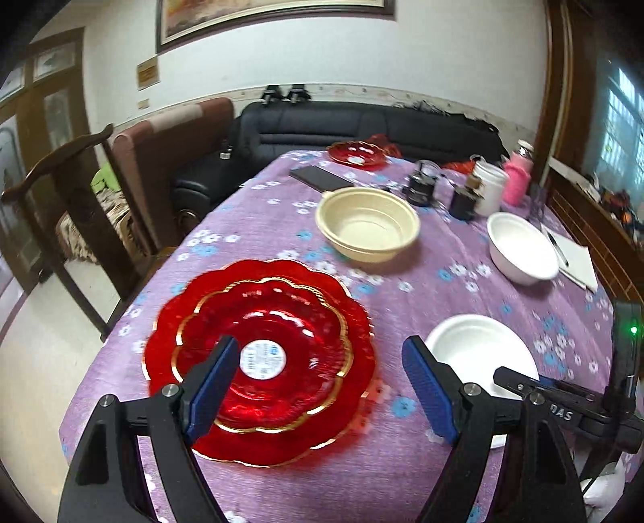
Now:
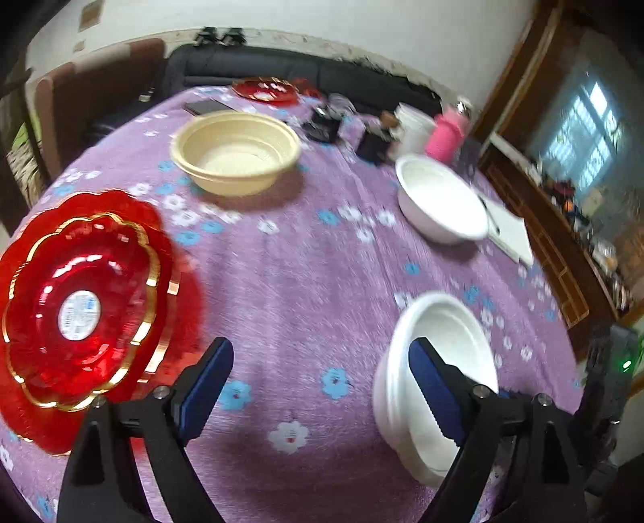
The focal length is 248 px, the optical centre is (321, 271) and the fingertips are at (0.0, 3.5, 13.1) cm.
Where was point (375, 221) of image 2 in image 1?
[476, 274]
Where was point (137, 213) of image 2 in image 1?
[315, 280]
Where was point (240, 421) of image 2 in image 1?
[408, 425]
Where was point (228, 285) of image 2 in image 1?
[388, 332]
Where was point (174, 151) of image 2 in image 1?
[320, 225]
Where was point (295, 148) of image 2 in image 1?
[415, 221]
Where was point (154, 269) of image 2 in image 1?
[342, 323]
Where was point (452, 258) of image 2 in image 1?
[533, 296]
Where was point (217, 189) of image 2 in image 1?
[363, 258]
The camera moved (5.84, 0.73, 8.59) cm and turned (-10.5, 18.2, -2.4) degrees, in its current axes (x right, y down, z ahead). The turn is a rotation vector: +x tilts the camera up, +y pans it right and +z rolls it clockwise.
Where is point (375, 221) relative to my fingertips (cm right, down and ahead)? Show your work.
Match in image 1: (476, 274)
Lens distortion: too large to triangulate
Estimated depth ≈ 28.6 cm
Right of the camera ≈ 6.4 cm
Down from the camera ≈ -5.9 cm
Offset = (right, down, depth) - fingertips = (6.4, -5.9, 28.6) - (0.0, 3.5, 13.1) = (6.4, -9.4, 15.5) cm
Would closing now pinch that exact spot? no
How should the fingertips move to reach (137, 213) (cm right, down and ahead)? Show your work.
Match in image 1: (315, 280)
Lens distortion: too large to triangulate
Estimated depth ≈ 14.8 cm
Right of the camera ≈ -14.2 cm
Down from the camera ≈ -4.5 cm
Offset = (right, down, depth) - fingertips = (-14.2, -4.5, 14.8) - (0.0, 3.5, 13.1) = (-14.2, -8.0, 1.7) cm
Would closing now pinch that exact spot? no
